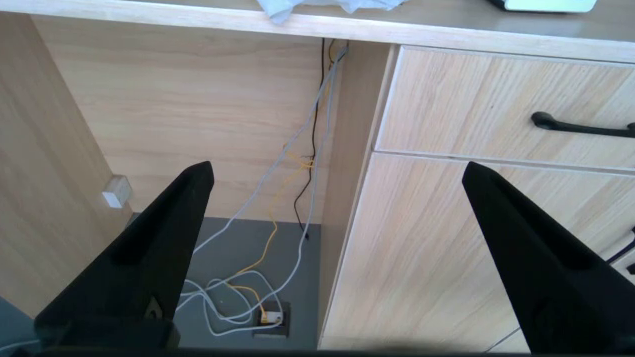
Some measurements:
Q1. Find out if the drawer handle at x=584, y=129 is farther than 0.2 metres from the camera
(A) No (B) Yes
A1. (B) Yes

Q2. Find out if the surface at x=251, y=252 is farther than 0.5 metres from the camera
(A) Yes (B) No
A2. (A) Yes

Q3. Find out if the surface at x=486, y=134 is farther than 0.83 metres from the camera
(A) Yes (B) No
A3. (B) No

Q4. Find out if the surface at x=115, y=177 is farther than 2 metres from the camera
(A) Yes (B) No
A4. (B) No

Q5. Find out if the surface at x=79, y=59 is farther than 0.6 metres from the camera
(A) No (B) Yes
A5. (B) Yes

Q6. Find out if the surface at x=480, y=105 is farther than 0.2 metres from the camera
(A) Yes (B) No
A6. (A) Yes

